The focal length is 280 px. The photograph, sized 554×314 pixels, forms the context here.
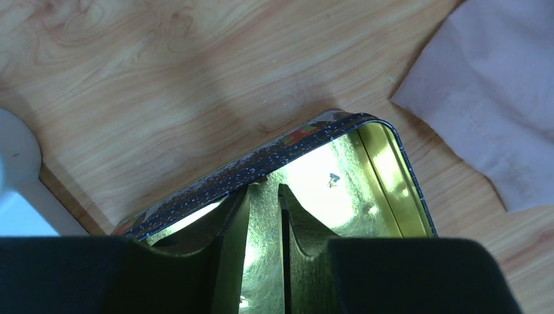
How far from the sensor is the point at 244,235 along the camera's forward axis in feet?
0.413

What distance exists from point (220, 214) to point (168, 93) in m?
0.094

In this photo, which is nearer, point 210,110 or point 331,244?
point 331,244

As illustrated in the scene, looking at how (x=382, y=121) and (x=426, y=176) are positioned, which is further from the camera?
(x=426, y=176)

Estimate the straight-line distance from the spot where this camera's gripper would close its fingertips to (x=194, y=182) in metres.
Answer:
0.049

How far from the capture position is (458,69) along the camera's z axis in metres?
0.161

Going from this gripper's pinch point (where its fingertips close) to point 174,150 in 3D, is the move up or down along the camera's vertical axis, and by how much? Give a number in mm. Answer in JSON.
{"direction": "up", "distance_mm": 23}

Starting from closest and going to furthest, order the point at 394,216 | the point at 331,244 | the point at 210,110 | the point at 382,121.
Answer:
1. the point at 331,244
2. the point at 382,121
3. the point at 210,110
4. the point at 394,216

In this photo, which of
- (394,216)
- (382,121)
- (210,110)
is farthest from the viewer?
(394,216)

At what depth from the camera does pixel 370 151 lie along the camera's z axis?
0.173 metres

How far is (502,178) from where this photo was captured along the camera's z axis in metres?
0.187

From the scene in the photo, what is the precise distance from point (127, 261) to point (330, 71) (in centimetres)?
16.0

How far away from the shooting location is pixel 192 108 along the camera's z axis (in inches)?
6.52

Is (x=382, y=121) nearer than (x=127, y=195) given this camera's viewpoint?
Yes

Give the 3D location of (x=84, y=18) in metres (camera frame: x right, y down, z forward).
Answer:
(-0.101, -0.073, 0.148)

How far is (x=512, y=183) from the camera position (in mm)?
188

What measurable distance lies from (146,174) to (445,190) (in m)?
0.204

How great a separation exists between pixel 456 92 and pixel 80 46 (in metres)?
0.210

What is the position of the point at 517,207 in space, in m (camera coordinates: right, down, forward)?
(0.177, 0.038, 0.203)

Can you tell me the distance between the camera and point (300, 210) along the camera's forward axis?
10.5cm

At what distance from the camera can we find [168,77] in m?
0.160

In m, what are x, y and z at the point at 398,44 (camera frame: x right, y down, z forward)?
(0.077, -0.068, 0.173)

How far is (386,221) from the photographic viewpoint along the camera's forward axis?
193 mm

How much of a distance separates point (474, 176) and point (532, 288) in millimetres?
121

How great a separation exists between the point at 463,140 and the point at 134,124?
19.2cm

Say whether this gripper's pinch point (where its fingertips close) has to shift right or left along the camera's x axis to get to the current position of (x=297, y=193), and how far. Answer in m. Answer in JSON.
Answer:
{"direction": "right", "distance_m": 0.021}

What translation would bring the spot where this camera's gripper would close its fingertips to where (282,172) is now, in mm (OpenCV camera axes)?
(11, -9, 28)
